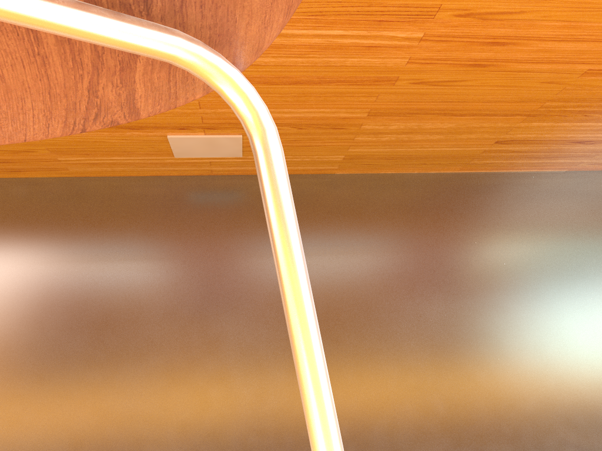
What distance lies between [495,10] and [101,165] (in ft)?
2.26

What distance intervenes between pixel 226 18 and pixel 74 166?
0.81 metres

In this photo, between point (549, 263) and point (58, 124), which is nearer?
point (58, 124)

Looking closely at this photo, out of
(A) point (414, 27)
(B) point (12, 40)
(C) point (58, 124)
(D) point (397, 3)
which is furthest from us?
(A) point (414, 27)

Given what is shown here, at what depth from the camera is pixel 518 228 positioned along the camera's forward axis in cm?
106

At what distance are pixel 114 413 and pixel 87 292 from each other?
0.22 meters

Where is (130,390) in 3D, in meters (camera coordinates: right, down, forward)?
(-0.30, 0.29, 0.91)

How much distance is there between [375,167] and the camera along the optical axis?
39.7 inches

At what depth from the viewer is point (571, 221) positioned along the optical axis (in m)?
1.07

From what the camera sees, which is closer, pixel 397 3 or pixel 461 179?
pixel 397 3

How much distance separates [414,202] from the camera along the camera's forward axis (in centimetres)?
104

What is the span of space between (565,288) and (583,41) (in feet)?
1.95

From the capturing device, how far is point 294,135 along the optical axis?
2.73ft

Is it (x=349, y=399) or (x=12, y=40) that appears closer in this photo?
(x=12, y=40)

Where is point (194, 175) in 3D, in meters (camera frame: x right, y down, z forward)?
(-0.21, -0.10, 1.00)

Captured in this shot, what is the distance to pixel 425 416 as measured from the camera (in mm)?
957

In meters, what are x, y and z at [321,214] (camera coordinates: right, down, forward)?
(0.04, -0.02, 1.02)

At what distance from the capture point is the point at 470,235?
3.42 feet

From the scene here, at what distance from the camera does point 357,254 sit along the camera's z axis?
39.7 inches

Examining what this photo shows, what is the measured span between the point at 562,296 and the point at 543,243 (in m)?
0.11

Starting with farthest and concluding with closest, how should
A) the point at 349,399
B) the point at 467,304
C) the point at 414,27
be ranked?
the point at 467,304, the point at 349,399, the point at 414,27

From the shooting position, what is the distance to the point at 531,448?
38.0 inches

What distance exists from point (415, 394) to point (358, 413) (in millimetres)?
111
